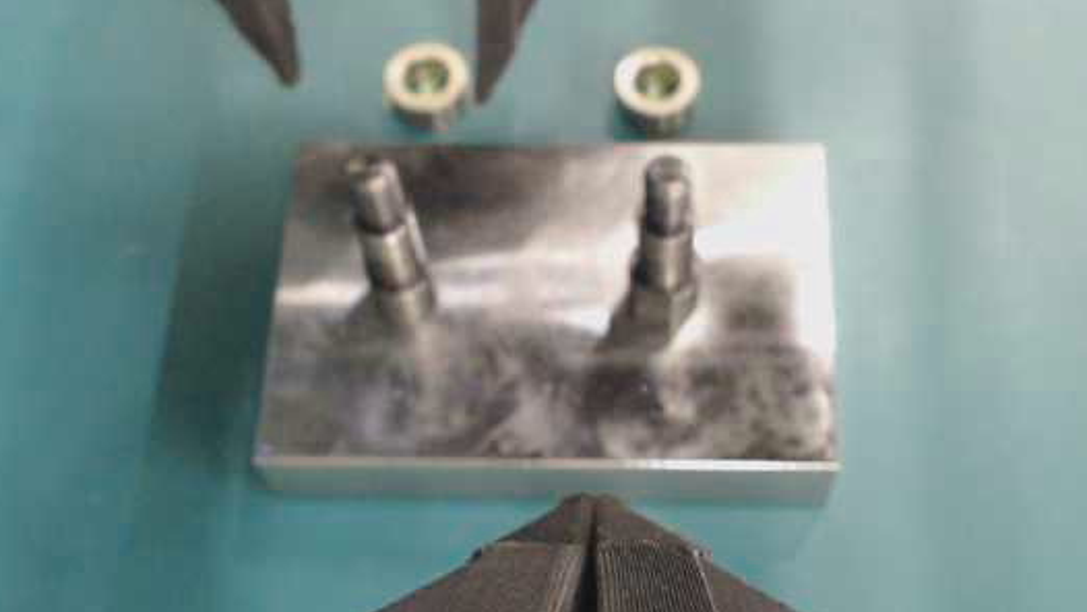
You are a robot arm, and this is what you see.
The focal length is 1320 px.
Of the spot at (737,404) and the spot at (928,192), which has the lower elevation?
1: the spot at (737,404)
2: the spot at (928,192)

2

